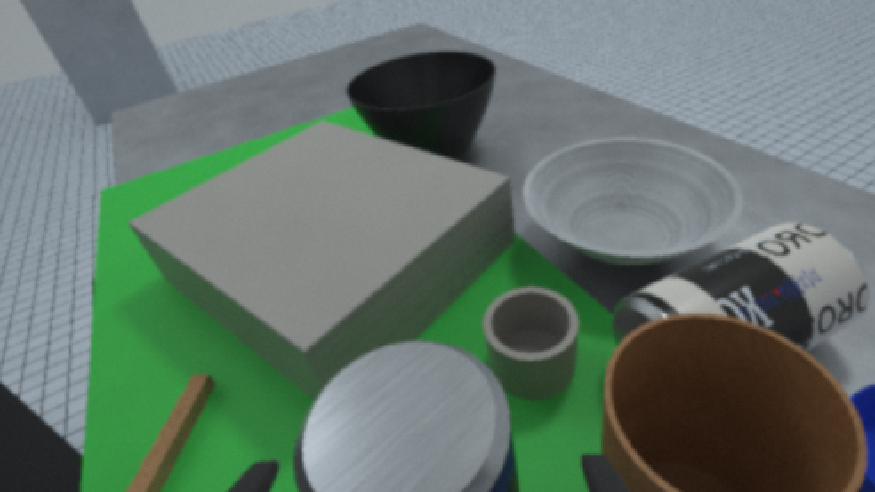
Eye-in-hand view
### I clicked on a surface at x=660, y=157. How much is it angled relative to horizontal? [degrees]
52

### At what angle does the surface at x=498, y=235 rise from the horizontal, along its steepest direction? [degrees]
90

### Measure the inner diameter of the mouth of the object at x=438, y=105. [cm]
14.7

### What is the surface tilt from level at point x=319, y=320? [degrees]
0

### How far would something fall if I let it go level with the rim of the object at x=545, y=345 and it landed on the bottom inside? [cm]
3.3

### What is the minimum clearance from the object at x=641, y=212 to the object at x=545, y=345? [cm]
3.4

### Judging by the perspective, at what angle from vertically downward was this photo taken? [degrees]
51

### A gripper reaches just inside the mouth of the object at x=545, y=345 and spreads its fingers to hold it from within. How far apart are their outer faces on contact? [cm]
4.5

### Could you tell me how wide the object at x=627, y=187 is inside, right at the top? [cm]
14.0

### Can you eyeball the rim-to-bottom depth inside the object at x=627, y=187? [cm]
4.4

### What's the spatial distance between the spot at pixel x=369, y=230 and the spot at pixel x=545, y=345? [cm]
13.6

